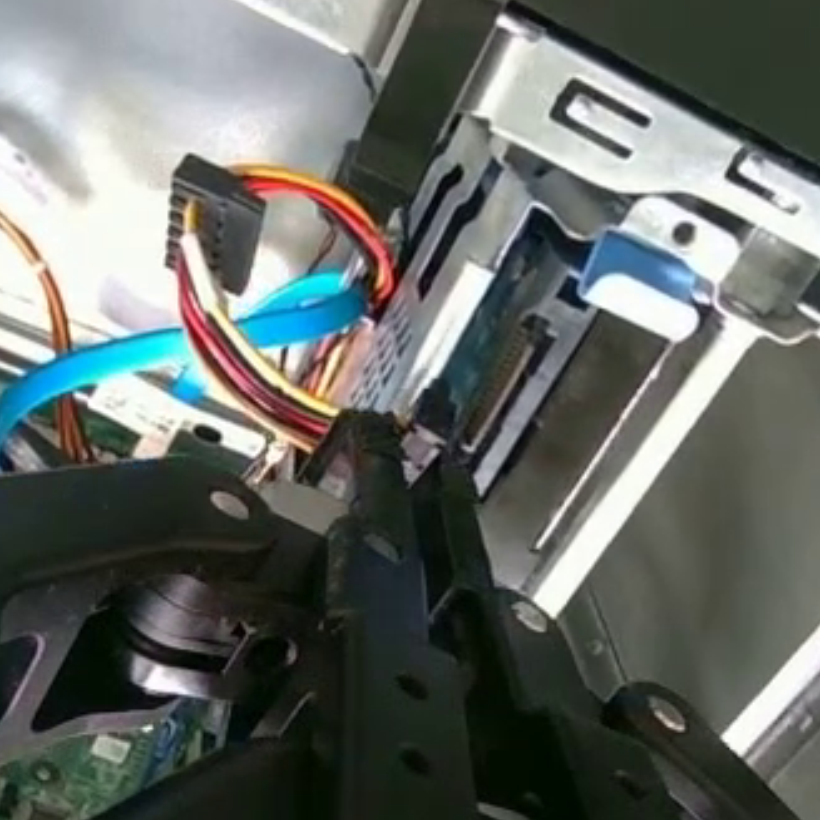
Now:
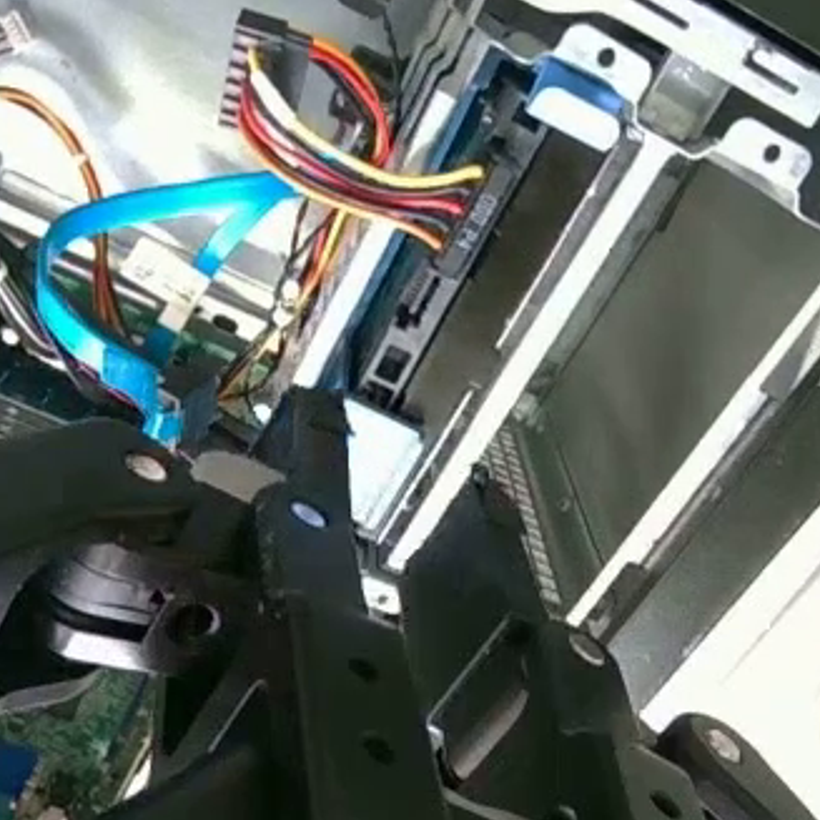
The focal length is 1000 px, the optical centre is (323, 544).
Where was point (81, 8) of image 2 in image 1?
[35, 97]
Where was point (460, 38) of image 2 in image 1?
[482, 166]
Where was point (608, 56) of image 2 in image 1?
[685, 231]
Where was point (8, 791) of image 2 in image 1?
out of view
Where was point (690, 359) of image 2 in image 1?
[743, 502]
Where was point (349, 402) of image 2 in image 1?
hidden
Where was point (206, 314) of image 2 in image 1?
[192, 426]
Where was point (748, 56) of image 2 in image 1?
out of view
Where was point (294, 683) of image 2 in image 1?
on the gripper
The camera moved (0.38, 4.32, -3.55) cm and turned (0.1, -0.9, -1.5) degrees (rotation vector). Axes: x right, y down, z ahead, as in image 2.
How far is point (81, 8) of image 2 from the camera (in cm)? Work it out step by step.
In image 1: (35, 97)
Lens distortion: small
Without the rotation = (35, 97) rotated by (-0.1, 0.9, 1.5) degrees = (64, 94)
Shift in y = 94 - 8 = 86 px
Pixels from centre = 94 - 544 = -450 px
Depth = (focal length · move down - pixels from centre · move ahead) / shift = (1000 · 4.32 - (-450) · (-3.55)) / 86 = (4320 - 1597.5) / 86 = 2722.5 / 86 = 31.7 cm
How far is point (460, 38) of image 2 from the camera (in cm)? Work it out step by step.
In image 1: (482, 166)
Lens distortion: small
Without the rotation = (482, 166) rotated by (-0.1, 0.9, 1.5) degrees = (508, 171)
Shift in y = 171 - 38 = 133 px
Pixels from centre = 171 - 544 = -373 px
Depth = (focal length · move down - pixels from centre · move ahead) / shift = (1000 · 4.32 - (-373) · (-3.55)) / 133 = (4320 - 1324.15) / 133 = 2995.85 / 133 = 22.5 cm
